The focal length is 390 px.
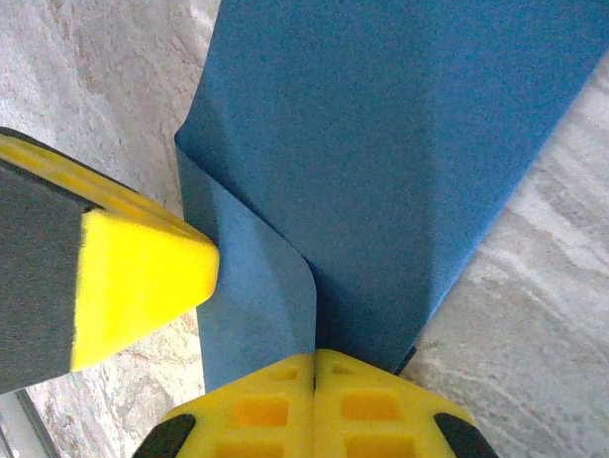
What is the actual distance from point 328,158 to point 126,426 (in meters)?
0.135

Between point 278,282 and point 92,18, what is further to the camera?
point 92,18

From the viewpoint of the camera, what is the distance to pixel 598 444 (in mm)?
65

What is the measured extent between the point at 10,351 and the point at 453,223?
0.091 meters

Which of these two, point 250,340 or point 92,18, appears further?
point 92,18

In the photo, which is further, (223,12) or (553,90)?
(223,12)

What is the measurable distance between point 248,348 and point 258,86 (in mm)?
71

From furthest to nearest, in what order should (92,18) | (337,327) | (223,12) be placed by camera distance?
(92,18) → (223,12) → (337,327)

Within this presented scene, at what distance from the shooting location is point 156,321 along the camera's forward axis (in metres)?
0.094

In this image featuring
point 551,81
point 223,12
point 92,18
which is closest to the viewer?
point 551,81

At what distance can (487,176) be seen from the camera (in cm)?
7.2

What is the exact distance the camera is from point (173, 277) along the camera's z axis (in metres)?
0.096

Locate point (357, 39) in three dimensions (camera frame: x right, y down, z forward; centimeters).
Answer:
(1.2, -4.2, 8.5)

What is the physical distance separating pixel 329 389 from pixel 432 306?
27 millimetres

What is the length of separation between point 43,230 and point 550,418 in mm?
101

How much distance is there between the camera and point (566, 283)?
6.6cm

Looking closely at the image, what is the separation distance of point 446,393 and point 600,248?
4.0cm

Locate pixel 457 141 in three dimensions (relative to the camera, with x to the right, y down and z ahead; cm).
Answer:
(3.0, -1.7, 7.4)

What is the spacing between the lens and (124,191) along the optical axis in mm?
110

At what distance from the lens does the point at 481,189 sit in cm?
7.2

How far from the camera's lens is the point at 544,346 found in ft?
0.225

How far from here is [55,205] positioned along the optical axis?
0.076 meters

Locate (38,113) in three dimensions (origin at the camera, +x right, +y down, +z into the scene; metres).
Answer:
(-0.130, -0.057, 0.189)
